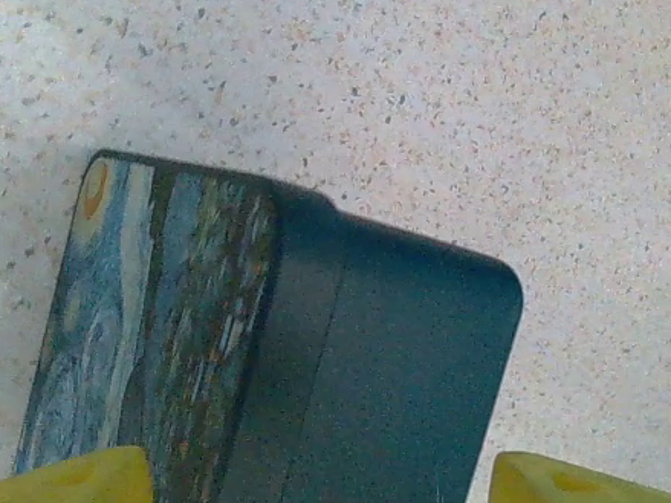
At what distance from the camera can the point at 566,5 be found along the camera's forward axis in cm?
32.3

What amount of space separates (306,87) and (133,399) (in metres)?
0.15

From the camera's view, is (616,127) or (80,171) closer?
(80,171)

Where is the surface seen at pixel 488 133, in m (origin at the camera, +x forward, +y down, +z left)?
(0.307, -0.060, -0.078)

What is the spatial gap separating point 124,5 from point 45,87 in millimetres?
39

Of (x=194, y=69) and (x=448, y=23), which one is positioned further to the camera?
(x=448, y=23)

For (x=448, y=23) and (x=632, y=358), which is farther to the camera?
(x=632, y=358)

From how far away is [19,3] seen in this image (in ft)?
0.59

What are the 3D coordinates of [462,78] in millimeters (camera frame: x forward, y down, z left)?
(290, -83, -61)

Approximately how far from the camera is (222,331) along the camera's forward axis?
0.359 ft

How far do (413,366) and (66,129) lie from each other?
14.1 cm

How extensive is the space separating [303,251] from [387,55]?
0.18 m

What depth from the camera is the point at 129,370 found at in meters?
0.14

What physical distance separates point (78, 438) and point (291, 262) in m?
0.10

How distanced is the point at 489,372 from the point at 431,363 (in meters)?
0.02

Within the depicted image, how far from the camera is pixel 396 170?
0.909 feet

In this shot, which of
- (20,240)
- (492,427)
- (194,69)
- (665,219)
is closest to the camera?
(20,240)

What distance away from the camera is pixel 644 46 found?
37.1cm

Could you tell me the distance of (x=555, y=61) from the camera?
32.6 centimetres

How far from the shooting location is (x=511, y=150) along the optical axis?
319mm

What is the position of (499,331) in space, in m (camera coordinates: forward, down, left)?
(0.144, 0.019, -0.039)

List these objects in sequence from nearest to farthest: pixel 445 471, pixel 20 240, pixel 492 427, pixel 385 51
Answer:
pixel 445 471 < pixel 20 240 < pixel 385 51 < pixel 492 427

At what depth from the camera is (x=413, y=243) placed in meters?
0.13
